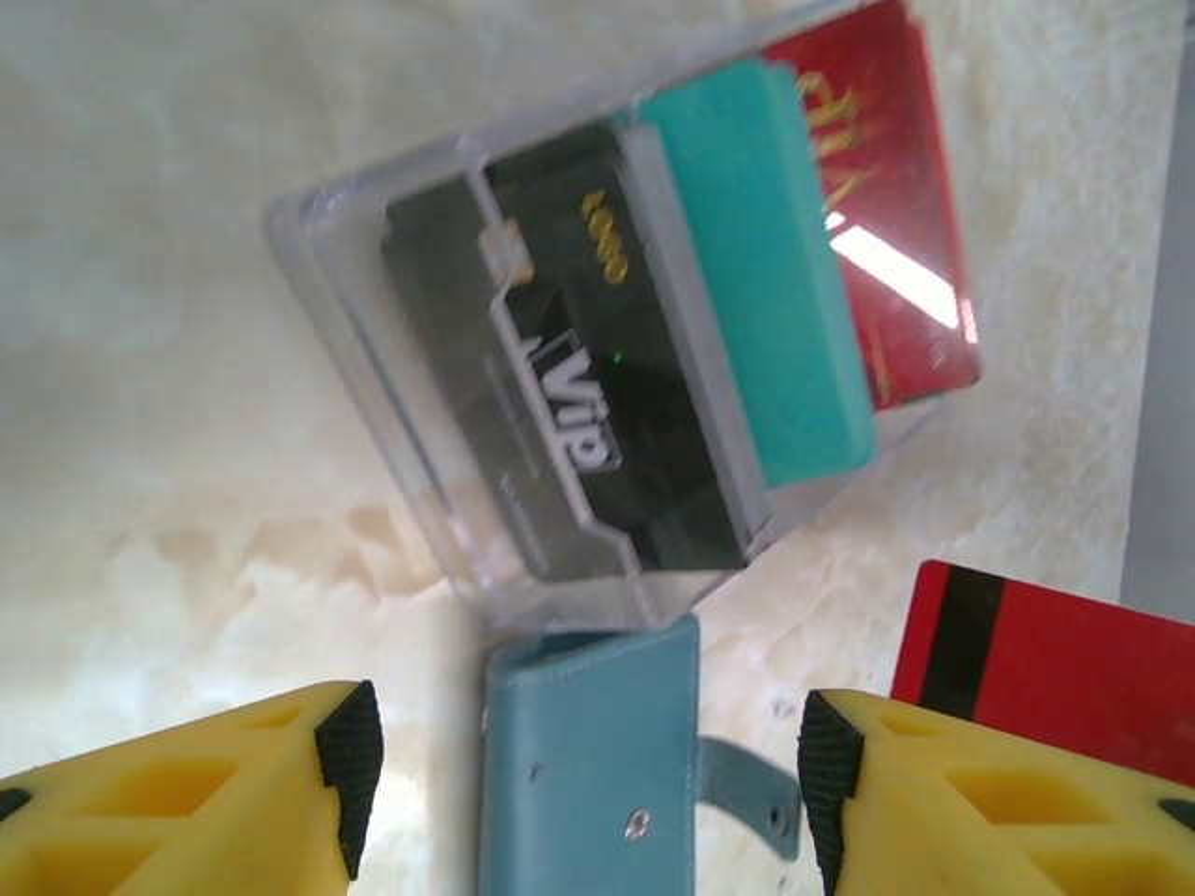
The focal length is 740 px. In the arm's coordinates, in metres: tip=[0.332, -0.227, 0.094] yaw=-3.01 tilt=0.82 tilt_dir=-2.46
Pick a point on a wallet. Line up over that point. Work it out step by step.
Wallet: at (600, 766)
Spot straight below the gripper: (328, 597)
Gap right in the picture ≈ 0.060 m
Gap up in the picture ≈ -0.049 m
Picture right, in the arm's axes = (cos(yaw), sin(yaw)) = (cos(-3.01), sin(-3.01)) = (-0.991, -0.131)
Picture up, in the arm's axes = (-sin(yaw), cos(yaw)) = (0.131, -0.991)
Move = gap right * picture right + gap up * picture up = 0.060 * (-0.991, -0.131) + (-0.049) * (0.131, -0.991) = (-0.066, 0.041) m
Goal = tip + move = (0.332, -0.227) + (-0.066, 0.041) = (0.266, -0.186) m
Distance to move = sqrt((-0.066)^2 + 0.041^2) = 0.078 m
Lined up before moving (within 0.02 m)? 0.078 >= 0.02, so no
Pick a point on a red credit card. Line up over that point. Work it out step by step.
Red credit card: at (861, 64)
Spot straight below the gripper: (328, 597)
Gap right in the picture ≈ 0.082 m
Gap up in the picture ≈ 0.111 m
Picture right, in the arm's axes = (cos(yaw), sin(yaw)) = (cos(-3.01), sin(-3.01)) = (-0.991, -0.131)
Picture up, in the arm's axes = (-sin(yaw), cos(yaw)) = (0.131, -0.991)
Move = gap right * picture right + gap up * picture up = 0.082 * (-0.991, -0.131) + 0.111 * (0.131, -0.991) = (-0.067, -0.121) m
Goal = tip + move = (0.332, -0.227) + (-0.067, -0.121) = (0.265, -0.348) m
Distance to move = sqrt((-0.067)^2 + (-0.121)^2) = 0.138 m
Lined up before moving (within 0.02 m)? 0.138 >= 0.02, so no
